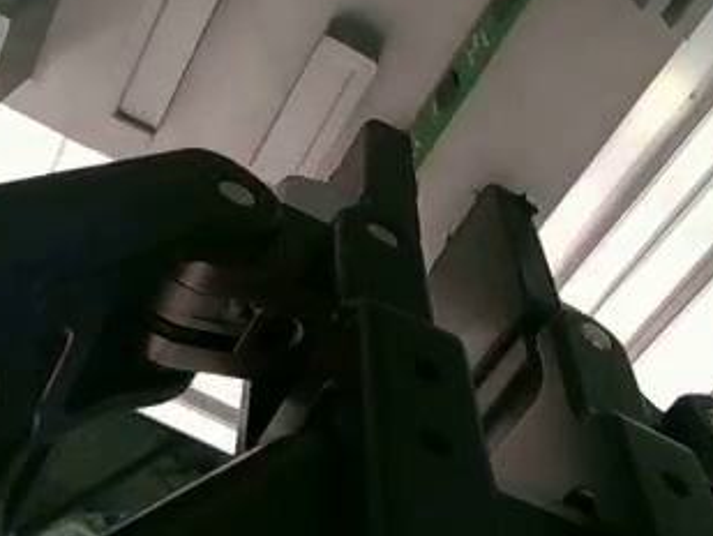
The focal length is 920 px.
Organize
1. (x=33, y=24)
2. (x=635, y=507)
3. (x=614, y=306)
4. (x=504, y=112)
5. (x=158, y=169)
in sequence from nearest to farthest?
(x=635, y=507), (x=158, y=169), (x=33, y=24), (x=504, y=112), (x=614, y=306)

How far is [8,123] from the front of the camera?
0.29 metres

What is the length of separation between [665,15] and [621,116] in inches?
1.56

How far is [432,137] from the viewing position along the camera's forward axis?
0.27 meters

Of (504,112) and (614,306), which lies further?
(614,306)

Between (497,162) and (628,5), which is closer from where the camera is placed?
(628,5)

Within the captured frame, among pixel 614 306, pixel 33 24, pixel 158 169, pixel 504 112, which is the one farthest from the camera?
pixel 614 306

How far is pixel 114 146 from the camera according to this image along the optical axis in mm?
286

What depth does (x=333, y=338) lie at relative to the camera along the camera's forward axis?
10.1 centimetres

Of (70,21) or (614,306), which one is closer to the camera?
(70,21)

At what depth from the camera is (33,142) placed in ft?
0.97

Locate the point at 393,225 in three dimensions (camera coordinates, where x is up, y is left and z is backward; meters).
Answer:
(0.006, -0.005, -0.125)

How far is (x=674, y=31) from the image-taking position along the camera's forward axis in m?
0.23

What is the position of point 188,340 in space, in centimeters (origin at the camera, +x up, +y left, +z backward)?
(-0.9, 2.0, -11.2)

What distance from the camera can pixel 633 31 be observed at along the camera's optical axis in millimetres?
254

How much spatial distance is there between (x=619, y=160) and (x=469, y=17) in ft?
0.23

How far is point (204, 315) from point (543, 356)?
0.146ft

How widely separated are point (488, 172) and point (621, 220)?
0.05 meters

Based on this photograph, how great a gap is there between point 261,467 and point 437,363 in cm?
2.2

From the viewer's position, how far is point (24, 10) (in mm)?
237

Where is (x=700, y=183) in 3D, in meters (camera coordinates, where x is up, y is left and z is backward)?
(0.027, -0.109, -0.287)

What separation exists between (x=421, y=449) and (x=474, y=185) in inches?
8.20

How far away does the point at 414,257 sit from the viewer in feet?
0.39
